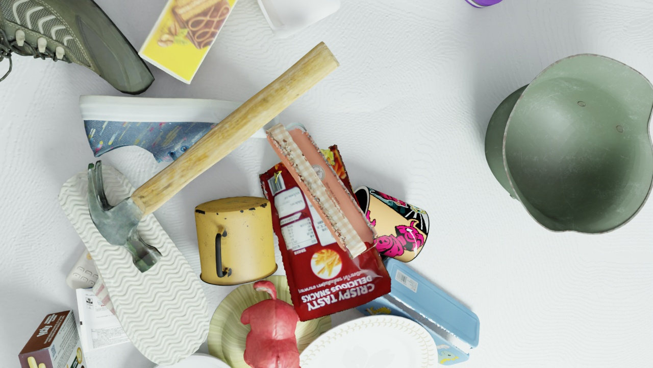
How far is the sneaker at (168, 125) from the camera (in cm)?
57.2
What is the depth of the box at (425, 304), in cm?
73.9
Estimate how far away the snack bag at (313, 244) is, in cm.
60.8
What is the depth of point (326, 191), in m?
0.531
